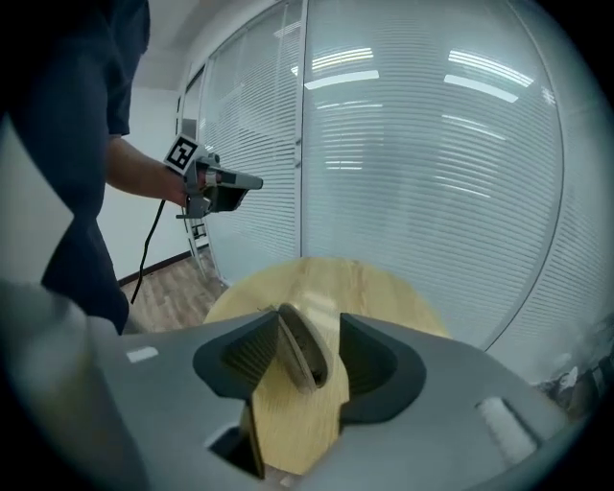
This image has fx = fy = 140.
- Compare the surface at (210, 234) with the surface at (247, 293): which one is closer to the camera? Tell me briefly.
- The surface at (247, 293), by the look of it.
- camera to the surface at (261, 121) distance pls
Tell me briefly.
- Roughly 62.4 centimeters.
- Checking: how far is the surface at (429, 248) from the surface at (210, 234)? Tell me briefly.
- Around 169.5 centimeters, point to point.
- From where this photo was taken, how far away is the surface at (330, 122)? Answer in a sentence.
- That's 47.5 centimeters.
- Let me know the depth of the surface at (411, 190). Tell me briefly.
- Maybe 42.2 centimeters.
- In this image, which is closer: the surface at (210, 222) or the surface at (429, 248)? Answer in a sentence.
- The surface at (429, 248) is in front.
